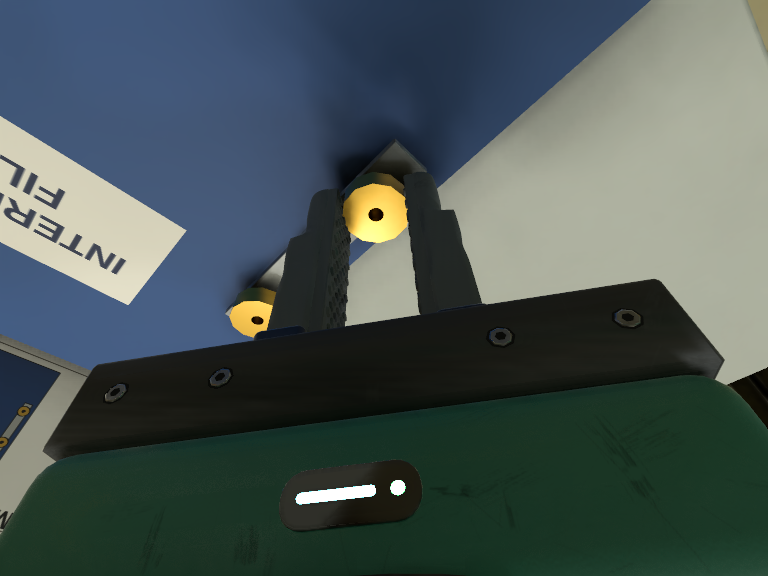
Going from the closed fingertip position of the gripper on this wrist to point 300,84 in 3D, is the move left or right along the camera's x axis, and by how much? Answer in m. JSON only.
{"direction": "left", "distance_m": 0.025}

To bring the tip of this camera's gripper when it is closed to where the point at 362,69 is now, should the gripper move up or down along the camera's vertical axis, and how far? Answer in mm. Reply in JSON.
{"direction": "up", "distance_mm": 42}

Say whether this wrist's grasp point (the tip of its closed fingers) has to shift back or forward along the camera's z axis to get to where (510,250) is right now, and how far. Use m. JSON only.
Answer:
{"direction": "forward", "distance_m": 0.060}

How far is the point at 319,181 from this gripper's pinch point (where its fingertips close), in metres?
0.026

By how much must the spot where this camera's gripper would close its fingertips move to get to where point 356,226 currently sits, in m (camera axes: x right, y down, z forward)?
(-0.007, 0.009, -0.002)

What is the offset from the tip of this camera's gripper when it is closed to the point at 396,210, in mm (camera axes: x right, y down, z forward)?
(8, 4, -7)

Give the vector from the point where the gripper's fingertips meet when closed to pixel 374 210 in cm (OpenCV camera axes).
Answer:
(-0.1, 0.2, 0.2)

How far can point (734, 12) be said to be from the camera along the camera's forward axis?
0.154 metres

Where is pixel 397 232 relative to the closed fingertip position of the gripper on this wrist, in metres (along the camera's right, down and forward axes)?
(0.008, 0.011, 0.000)

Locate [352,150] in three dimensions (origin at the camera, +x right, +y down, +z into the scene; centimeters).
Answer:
(-1.2, -5.2, 16.2)

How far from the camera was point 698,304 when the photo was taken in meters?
0.251

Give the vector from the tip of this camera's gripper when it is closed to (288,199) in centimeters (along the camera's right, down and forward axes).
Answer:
(-3.6, -0.5, 1.3)

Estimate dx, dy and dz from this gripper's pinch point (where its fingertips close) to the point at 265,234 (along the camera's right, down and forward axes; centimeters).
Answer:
(-4.8, 0.8, 2.4)

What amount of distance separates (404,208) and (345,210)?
2.1 cm

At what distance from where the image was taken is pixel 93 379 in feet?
0.274

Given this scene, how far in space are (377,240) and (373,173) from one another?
0.025 meters

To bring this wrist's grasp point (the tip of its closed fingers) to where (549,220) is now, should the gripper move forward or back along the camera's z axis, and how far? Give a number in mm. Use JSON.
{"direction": "forward", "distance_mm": 49}

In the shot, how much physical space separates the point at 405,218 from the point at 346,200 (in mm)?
23

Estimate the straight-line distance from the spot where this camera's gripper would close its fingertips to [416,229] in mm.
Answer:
41

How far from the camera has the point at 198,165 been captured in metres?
0.164
